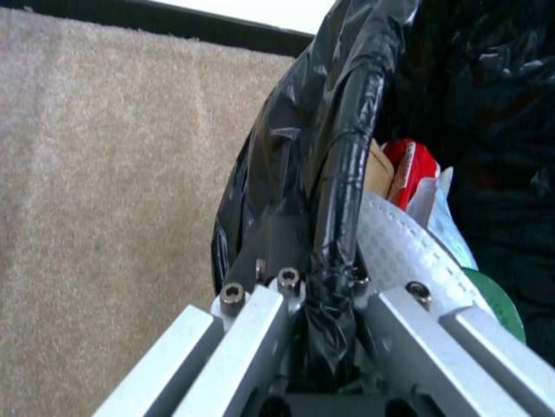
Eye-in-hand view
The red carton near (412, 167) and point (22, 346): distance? 43.9 centimetres
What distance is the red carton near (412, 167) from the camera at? 18.8 centimetres
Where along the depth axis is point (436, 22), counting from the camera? 18.2 centimetres
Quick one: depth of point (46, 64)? 47.0 centimetres
